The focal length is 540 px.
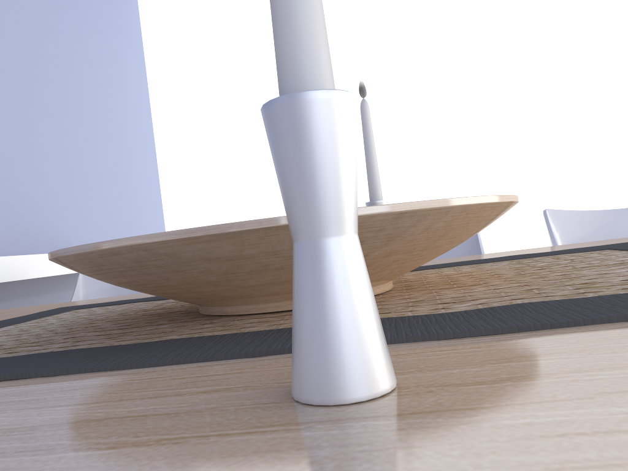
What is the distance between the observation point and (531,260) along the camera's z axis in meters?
0.75

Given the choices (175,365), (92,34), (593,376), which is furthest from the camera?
(92,34)

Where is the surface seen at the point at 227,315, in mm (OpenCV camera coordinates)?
(-87, 80, 545)

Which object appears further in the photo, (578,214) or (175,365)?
(578,214)

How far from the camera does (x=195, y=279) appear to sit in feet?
1.44

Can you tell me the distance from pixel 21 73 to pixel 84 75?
49 centimetres

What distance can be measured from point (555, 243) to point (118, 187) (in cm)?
226

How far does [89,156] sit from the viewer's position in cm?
260

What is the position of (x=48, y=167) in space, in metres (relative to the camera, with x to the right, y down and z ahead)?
(-1.11, -0.28, 2.27)

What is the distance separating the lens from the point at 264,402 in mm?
228

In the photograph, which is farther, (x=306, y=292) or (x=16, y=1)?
(x=16, y=1)

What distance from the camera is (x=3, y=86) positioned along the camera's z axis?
2.06 m

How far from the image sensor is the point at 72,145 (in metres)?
2.47

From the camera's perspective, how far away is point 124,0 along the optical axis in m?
3.18

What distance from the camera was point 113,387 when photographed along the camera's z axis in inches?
11.4

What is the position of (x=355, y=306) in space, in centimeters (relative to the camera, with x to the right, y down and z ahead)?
(2, 3, 22)

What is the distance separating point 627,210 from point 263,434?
1354 mm

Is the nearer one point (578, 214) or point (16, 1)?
point (578, 214)

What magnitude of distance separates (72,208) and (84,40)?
0.89m

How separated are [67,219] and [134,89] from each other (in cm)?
111

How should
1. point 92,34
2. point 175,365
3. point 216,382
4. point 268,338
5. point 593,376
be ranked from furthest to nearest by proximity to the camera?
point 92,34, point 268,338, point 175,365, point 216,382, point 593,376

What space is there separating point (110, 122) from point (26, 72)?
0.64 m

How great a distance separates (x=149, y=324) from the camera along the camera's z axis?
545 mm
